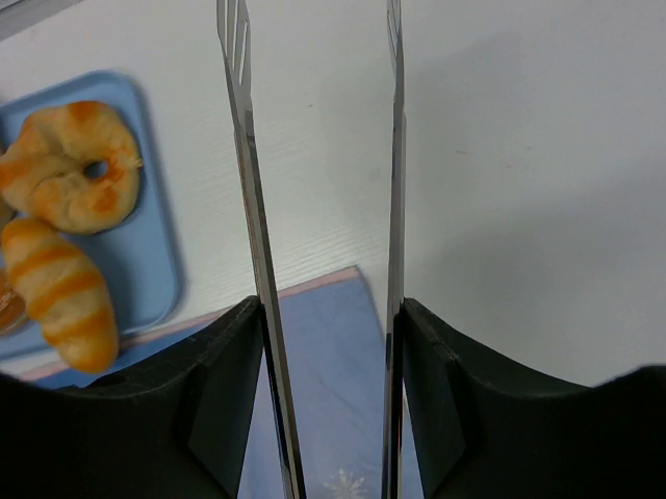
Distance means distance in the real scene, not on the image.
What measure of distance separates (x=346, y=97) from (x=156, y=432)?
0.967 feet

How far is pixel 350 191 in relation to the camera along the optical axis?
1.030 ft

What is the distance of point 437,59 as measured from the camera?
0.305 meters

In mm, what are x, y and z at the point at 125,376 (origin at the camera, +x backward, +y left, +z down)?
(-77, 38, 24)

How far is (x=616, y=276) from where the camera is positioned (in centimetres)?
28.0

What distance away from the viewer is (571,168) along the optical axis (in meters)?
0.286

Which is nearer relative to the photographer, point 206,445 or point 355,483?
point 206,445

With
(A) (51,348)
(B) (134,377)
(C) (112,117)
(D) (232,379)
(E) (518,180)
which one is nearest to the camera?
(B) (134,377)

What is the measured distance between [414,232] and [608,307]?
142mm

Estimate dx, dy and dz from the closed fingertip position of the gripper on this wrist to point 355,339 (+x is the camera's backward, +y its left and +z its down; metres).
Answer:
(-0.161, -0.020, 0.048)

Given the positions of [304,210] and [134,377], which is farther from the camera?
[304,210]

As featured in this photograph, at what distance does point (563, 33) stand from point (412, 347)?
288mm

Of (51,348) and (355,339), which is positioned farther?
(51,348)

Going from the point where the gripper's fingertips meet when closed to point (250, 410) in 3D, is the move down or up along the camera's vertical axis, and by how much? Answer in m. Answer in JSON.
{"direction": "down", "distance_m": 0.029}

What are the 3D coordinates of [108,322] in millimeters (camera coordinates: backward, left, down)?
(-314, 170, 58)

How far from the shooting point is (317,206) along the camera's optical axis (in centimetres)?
31.8

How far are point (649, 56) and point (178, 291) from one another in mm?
387

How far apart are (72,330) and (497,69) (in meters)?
0.368

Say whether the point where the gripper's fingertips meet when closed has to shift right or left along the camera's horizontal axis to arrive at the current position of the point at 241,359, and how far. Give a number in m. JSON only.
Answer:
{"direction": "left", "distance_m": 0.024}

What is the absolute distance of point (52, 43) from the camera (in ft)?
1.195

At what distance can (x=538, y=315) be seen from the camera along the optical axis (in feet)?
0.946

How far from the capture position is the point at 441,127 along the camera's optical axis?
0.303 meters

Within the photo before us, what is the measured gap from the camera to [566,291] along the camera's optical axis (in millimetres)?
285

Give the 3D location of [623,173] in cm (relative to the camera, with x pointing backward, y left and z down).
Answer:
(-28.1, -20.4, -5.2)

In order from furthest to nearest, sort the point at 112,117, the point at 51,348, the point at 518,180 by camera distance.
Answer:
the point at 51,348 → the point at 112,117 → the point at 518,180

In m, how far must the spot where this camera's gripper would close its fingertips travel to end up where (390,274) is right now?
0.164

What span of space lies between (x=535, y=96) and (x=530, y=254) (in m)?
0.114
